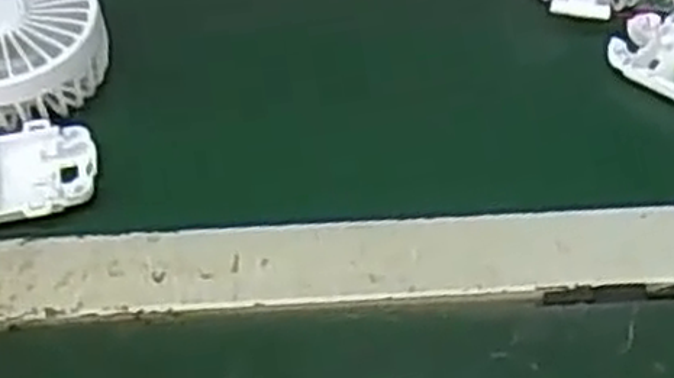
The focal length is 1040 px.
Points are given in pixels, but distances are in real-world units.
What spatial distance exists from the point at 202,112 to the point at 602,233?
227 mm

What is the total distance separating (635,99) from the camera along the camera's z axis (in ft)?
1.736

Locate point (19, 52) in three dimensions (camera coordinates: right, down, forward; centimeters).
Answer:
(-14.2, -6.2, 49.4)

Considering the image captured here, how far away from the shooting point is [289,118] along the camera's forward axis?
0.568m

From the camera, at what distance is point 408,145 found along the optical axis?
1.862ft

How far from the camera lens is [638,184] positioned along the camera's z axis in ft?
1.735

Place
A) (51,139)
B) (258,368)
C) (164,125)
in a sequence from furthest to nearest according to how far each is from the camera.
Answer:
(164,125) > (51,139) > (258,368)

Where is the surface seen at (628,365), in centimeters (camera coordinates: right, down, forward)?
(11.8, 7.2, 41.3)

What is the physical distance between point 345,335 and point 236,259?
5.8cm

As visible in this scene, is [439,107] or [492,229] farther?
[439,107]

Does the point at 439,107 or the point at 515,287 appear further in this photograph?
the point at 439,107

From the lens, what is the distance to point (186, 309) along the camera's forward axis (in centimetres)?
43.7

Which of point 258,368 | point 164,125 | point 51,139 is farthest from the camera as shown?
point 164,125

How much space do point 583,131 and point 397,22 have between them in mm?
118

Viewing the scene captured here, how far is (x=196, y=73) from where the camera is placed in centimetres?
56.0

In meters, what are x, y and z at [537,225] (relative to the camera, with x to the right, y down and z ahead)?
(0.087, 0.016, 0.446)

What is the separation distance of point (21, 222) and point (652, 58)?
0.311 m

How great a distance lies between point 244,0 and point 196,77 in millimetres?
49

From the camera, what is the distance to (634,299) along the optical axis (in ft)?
1.409

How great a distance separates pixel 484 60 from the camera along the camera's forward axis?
0.563 m

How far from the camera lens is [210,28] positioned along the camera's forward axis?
56.3cm
